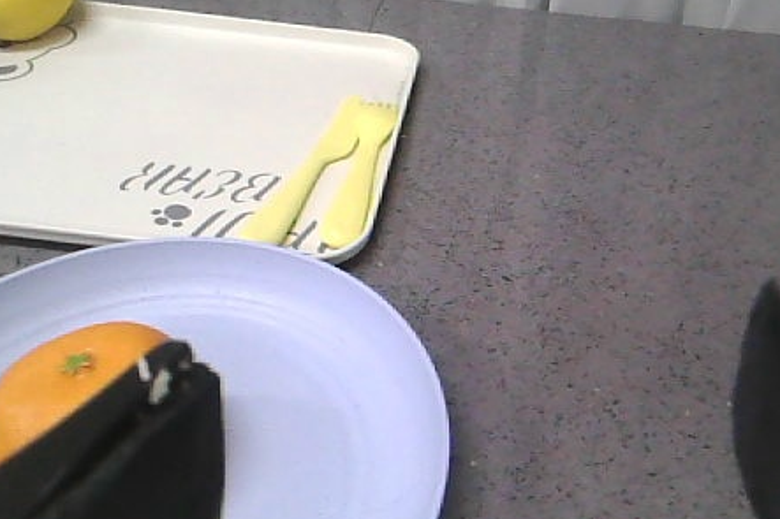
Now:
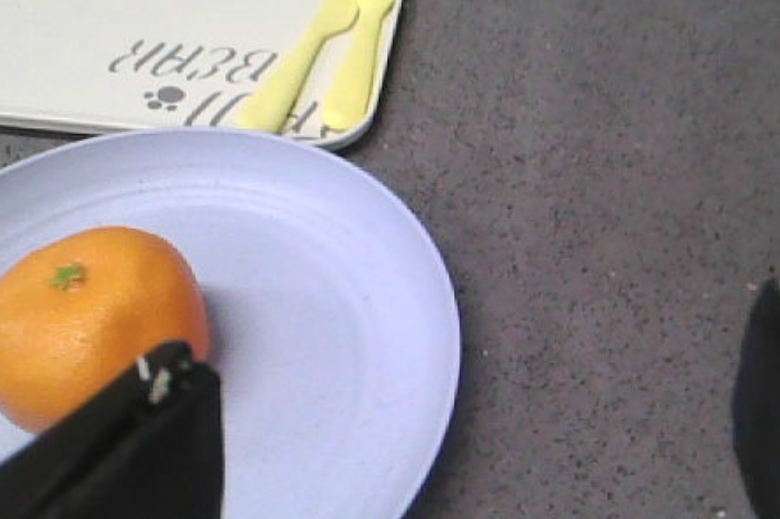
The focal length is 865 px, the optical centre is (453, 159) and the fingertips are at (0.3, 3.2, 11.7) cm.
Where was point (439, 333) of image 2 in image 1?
[428, 437]
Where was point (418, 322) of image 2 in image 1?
[408, 428]
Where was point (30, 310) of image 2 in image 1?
[38, 394]
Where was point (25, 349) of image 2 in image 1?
[31, 430]
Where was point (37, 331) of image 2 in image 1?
[44, 413]
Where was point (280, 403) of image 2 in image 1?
[270, 506]
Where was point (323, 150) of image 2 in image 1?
[319, 261]
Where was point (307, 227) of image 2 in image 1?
[302, 336]
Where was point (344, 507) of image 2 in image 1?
out of view
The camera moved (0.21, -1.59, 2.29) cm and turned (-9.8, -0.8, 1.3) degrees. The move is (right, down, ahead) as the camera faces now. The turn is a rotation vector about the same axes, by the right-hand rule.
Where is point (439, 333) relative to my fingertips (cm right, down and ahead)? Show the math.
Match in image 1: (428, 437)
Lens distortion: small
With the camera's turn undone = (428, 437) rotated by (9.8, 0.8, -1.3) degrees = (445, 281)
Parallax in y = 281 - 333 = -52 px
Pixels from centre = 281 - 159 = 122 px
Depth = (focal length · move down - pixels from centre · move ahead) / parallax = (865 · (-1.59) - 122 · 2.29) / (-52) = (-1375.35 - 279.38) / (-52) = -1654.73 / (-52) = 31.8 cm
Right of the camera = (x - centre x) · depth / focal length = (439 - 453) · 31.8 / 865 = -0.5 cm
Down from the camera = (y - centre y) · depth / focal length = (333 - 159) · 31.8 / 865 = 6.4 cm
From the fingertips = (right, down, depth) - fingertips = (-0.5, 6.4, 31.8) - (0.3, 3.2, 11.7) = (-0.8, 3.2, 20.1) cm
Is that point where the fingertips would close? no
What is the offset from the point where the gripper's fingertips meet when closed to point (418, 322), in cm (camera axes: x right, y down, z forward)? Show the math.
Match in image 1: (408, 428)
Lens distortion: small
With the camera's turn undone = (408, 428) rotated by (9.8, 0.8, -1.3) degrees = (426, 273)
Parallax in y = 273 - 322 = -49 px
Pixels from centre = 273 - 159 = 114 px
Depth = (focal length · move down - pixels from centre · move ahead) / parallax = (865 · (-1.59) - 114 · 2.29) / (-49) = (-1375.35 - 261.06) / (-49) = -1636.41 / (-49) = 33.4 cm
Right of the camera = (x - centre x) · depth / focal length = (418 - 453) · 33.4 / 865 = -1.4 cm
Down from the camera = (y - centre y) · depth / focal length = (322 - 159) · 33.4 / 865 = 6.3 cm
From the fingertips = (right, down, depth) - fingertips = (-1.4, 6.3, 33.4) - (0.3, 3.2, 11.7) = (-1.7, 3.1, 21.7) cm
Is that point where the fingertips would close? no
